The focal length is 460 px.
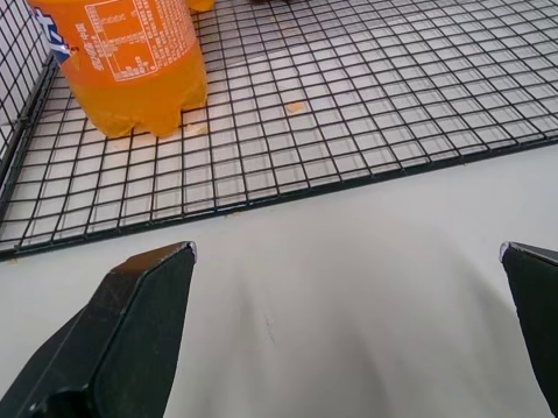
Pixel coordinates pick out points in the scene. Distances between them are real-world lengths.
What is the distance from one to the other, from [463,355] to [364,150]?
0.338 feet

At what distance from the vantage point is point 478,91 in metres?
0.223

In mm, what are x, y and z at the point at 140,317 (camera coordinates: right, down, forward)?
(-22, 17, 74)

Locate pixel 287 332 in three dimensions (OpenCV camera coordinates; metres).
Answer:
(0.003, 0.038, 0.141)

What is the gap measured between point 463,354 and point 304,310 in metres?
0.050

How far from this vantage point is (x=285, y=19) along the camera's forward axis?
0.317 meters

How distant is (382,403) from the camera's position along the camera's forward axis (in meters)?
0.120

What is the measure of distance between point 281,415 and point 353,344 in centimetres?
2.9

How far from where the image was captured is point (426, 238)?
0.159 m

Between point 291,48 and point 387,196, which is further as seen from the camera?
point 291,48

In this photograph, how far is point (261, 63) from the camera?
27.6cm

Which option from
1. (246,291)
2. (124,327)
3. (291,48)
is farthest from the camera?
(291,48)

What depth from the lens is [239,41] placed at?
0.994ft

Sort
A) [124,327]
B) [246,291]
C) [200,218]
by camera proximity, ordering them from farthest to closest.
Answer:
[200,218], [246,291], [124,327]

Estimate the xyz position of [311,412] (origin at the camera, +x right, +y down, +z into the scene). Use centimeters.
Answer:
(0.9, 5.5, 12.1)

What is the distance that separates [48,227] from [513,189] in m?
0.190

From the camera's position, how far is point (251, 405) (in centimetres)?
12.6

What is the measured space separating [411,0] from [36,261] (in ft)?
0.919

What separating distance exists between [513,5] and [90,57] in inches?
10.03

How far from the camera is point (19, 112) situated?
0.280m

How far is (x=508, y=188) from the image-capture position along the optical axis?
171 mm

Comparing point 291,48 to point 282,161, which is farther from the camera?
point 291,48

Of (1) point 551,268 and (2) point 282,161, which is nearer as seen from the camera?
(1) point 551,268
